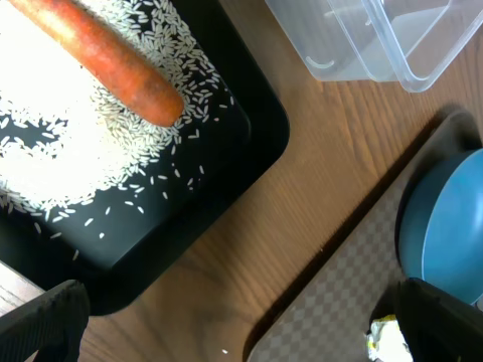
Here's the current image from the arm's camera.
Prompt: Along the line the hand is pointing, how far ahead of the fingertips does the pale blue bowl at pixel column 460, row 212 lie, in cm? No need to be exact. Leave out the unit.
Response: 30

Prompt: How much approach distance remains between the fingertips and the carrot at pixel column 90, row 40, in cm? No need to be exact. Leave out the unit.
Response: 12

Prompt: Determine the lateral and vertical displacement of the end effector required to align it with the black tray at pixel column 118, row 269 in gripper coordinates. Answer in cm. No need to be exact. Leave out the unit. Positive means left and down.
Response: [9, 9]

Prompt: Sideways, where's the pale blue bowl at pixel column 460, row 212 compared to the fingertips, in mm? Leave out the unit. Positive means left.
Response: -288

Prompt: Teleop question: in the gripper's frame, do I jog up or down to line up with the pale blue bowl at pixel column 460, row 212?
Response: down

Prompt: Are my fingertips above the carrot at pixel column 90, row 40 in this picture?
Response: no

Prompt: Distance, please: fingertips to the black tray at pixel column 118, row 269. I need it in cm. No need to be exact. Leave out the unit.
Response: 16

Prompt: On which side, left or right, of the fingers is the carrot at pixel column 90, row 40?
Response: left

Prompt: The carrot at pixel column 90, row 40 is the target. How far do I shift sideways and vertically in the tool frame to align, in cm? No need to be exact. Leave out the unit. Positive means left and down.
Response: [8, -6]

